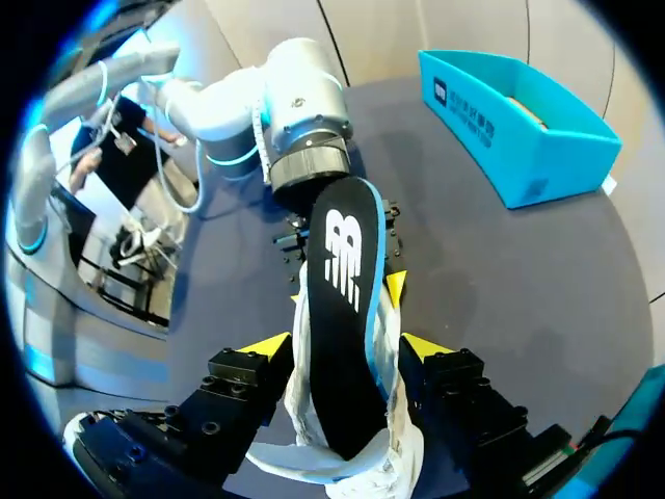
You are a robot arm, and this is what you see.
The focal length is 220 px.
- At what distance from the camera does point (x=444, y=253) appear (centimeters)?
= 25.2
- Looking at this photo, is point (x=266, y=173) farther from the camera than point (x=177, y=238)?
= No.
- is the camera less than 30 cm away from point (x=299, y=136)
= Yes.
- Guess how far point (x=414, y=199) is from the lens. Give it in centimeters.
= 29.8
- what is distance of point (x=234, y=240) to the camera
Give it in centimeters.
= 36.2
- What depth does the camera see point (x=472, y=153) at (centimeters)?
= 30.1
- How far does point (x=234, y=240) sit from point (x=177, y=238) (centimeters)?
= 102.3
